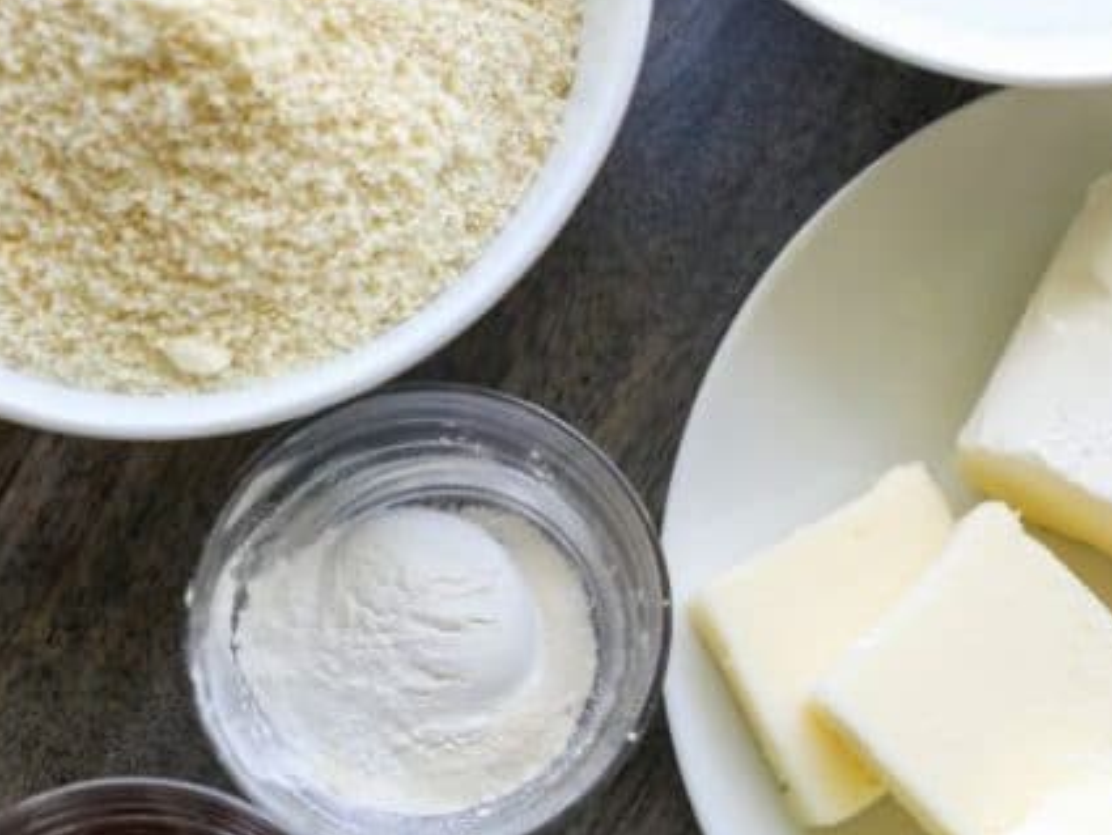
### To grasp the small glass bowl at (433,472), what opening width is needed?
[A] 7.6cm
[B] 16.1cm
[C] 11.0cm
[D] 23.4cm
A

